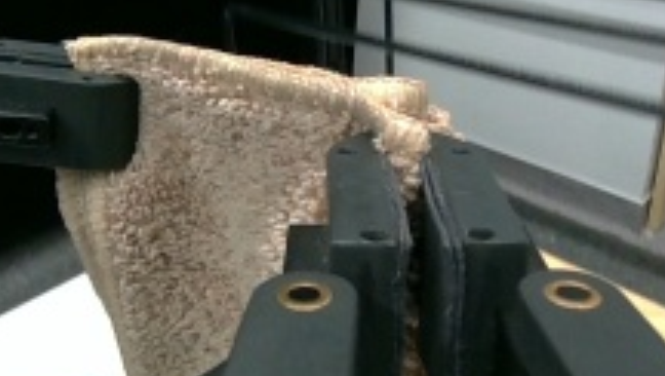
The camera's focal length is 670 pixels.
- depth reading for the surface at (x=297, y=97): 14.0 cm
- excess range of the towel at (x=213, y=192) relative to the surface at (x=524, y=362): 9.5 cm
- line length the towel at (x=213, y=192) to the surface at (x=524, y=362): 10.8 cm
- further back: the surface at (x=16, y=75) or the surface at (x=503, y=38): The surface at (x=503, y=38)
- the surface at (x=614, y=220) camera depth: 157.6 cm
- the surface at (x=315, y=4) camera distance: 151.6 cm
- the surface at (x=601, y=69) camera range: 142.6 cm
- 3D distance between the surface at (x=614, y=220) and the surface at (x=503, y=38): 50.2 cm
